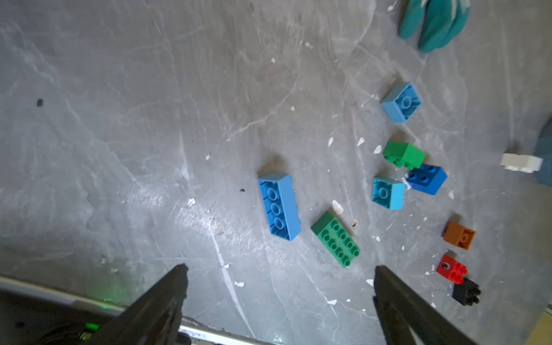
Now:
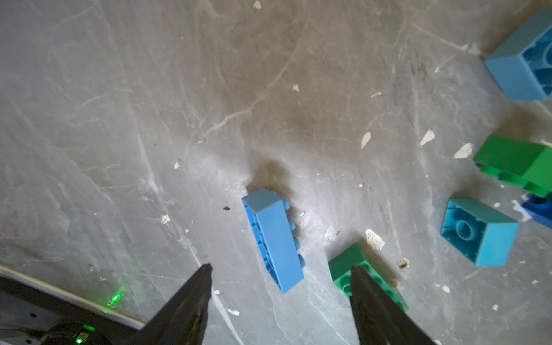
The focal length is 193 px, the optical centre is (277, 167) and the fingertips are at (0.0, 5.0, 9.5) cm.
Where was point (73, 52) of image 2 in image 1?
[138, 70]
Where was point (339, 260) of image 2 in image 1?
[318, 223]
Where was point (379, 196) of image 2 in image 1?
[339, 177]
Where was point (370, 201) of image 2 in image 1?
[334, 180]
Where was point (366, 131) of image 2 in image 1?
[331, 137]
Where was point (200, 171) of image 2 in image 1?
[225, 162]
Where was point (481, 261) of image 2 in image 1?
[392, 207]
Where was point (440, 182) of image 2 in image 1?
[368, 167]
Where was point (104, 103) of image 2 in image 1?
[156, 108]
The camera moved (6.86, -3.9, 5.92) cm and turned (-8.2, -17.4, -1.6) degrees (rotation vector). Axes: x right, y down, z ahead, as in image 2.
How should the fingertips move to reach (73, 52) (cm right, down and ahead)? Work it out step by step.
Match in image 1: (138, 70)
Lens distortion: small
With the camera's turn undone = (138, 70) rotated by (8.2, 17.4, 1.6) degrees = (209, 48)
Parallax in x = 209 − 73 = 136 px
Pixels from centre = 209 − 277 = -68 px
Depth = (focal length × move right − pixels from centre × move ahead) ÷ parallax = (193 × 6.86 − (-68) × 5.92) ÷ 136 = (1323.98 − (-402.56)) ÷ 136 = 1726.54 ÷ 136 = 12.7 cm
Right of the camera ≈ -13.5 cm
Down from the camera ≈ -7.1 cm
Offset = (right, down, depth) − fingertips = (-13.5, -7.1, 12.7) − (0.0, 5.0, 9.5) = (-13.5, -12.1, 3.2) cm
Would the fingertips close on that exact spot? no
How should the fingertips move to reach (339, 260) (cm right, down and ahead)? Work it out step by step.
Match in image 1: (318, 223)
Lens distortion: small
With the camera's turn undone = (318, 223) rotated by (8.2, 17.4, 1.6) degrees = (382, 201)
Parallax in y = 201 − 260 = -59 px
Pixels from centre = 201 − 167 = 34 px
Depth = (focal length × move down − pixels from centre × move ahead) ÷ parallax = (193 × (-3.9) − 34 × 5.92) ÷ (-59) = (-752.7 − 201.28) ÷ (-59) = -953.98 ÷ (-59) = 16.2 cm
Right of the camera ≈ 5.2 cm
Down from the camera ≈ 7.3 cm
Offset = (right, down, depth) − fingertips = (5.2, 7.3, 16.2) − (0.0, 5.0, 9.5) = (5.2, 2.3, 6.7) cm
Would the fingertips close on that exact spot? no
